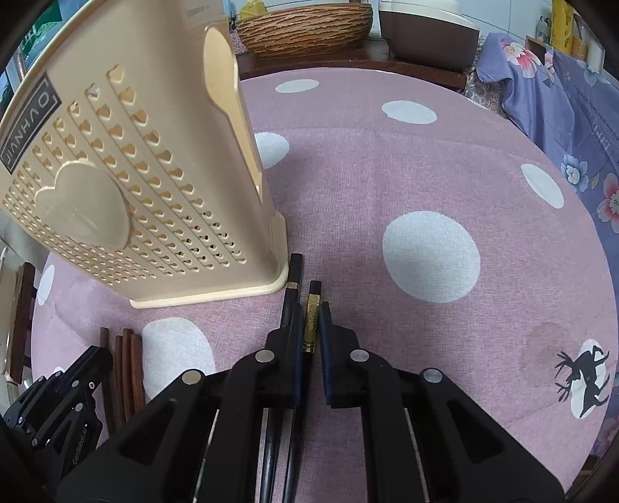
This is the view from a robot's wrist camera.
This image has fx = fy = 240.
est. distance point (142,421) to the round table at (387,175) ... 8 inches
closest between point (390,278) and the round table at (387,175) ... Point (390,278)
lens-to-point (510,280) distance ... 5 inches
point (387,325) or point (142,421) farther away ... Point (387,325)
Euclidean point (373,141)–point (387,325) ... 7 inches
